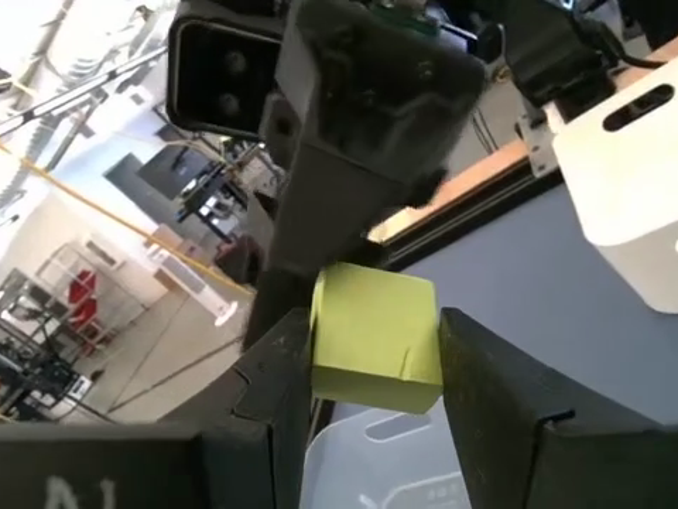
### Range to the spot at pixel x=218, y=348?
3.57 m

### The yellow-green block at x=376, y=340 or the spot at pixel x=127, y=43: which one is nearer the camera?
the yellow-green block at x=376, y=340

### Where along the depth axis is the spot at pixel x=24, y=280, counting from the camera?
4.32 m

